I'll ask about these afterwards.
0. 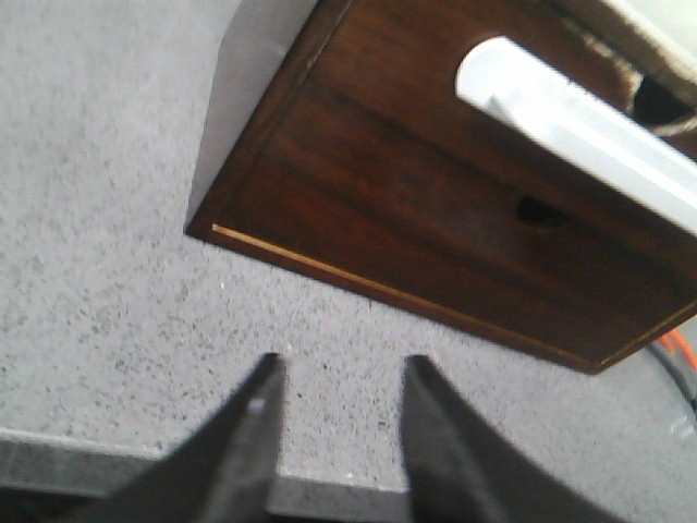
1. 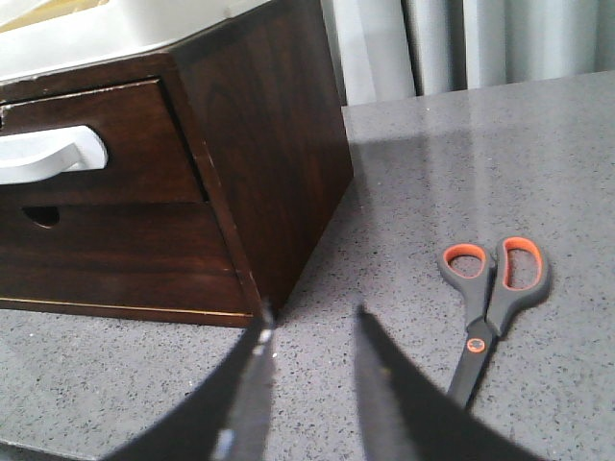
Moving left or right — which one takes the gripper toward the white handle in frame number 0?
right
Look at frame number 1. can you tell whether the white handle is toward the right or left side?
left
